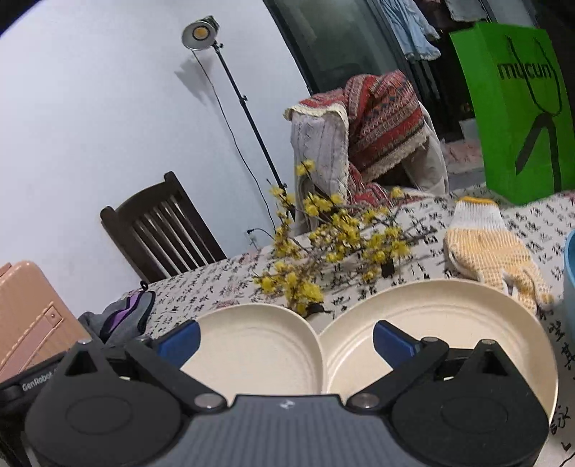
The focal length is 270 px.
depth from camera for the spot at x=395, y=171
Report lengths in mm.
Answer:
905
Distance of the spot at x=162, y=270 from the lens? Report lengths in mm.
Answer:
786
Depth estimate for the spot at x=427, y=258, please. Report lengths in mm.
Answer:
288
What distance separates the spot at x=108, y=223 from the camera? Report lengths in mm.
Answer:
638
Please estimate how far the spot at x=294, y=148 lies from the spot at x=427, y=258. Report lengths in mm.
Answer:
707
More than 900 mm between the camera and the spot at x=274, y=140? Write 1 for yes and 0 for no.
Answer:
1
Need depth of the spot at x=410, y=328 from the camera. Report lengths in mm.
Answer:
213
